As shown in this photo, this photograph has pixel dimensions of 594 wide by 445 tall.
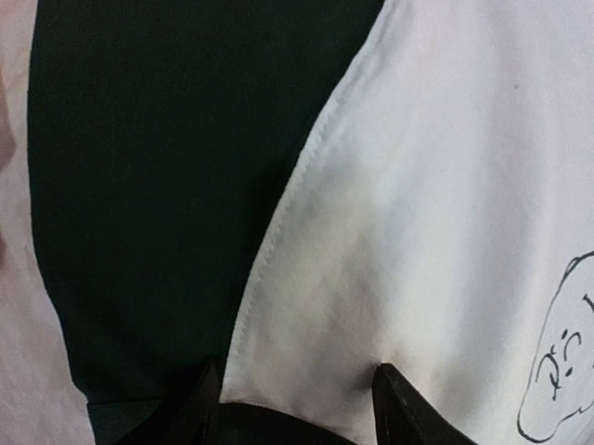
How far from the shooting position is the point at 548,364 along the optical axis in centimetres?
9.8

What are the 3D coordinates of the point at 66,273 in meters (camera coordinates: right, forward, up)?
(-0.088, 0.099, -0.021)

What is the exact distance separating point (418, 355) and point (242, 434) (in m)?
0.070

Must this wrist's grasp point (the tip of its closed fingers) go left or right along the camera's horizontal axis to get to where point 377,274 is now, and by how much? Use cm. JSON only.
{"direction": "right", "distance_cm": 2.6}

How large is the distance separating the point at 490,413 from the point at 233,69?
0.166m

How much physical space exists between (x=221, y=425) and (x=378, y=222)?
9.1 centimetres

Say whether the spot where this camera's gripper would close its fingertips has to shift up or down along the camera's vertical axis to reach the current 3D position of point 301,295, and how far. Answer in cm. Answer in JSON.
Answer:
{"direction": "up", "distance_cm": 2.8}

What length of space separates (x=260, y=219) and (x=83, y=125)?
0.075m

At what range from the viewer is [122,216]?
9.7 centimetres

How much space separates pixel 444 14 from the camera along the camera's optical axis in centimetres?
9.0

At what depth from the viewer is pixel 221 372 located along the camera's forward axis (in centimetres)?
9.9

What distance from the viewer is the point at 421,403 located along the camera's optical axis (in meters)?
0.066

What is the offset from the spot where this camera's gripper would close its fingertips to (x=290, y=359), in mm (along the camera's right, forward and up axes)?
(-2, 6, 5)

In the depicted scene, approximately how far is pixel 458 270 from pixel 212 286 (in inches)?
3.27

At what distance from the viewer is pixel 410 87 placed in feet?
0.304

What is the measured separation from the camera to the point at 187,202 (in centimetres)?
9.6

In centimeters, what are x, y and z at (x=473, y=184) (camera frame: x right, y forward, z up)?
(6.1, 9.5, 1.1)

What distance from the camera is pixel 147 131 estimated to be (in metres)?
0.095

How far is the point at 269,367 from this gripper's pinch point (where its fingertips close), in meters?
0.011

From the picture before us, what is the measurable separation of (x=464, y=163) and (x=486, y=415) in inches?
4.11

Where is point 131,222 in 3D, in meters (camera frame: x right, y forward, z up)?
(-0.055, 0.097, -0.002)

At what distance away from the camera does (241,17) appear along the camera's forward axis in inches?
3.59
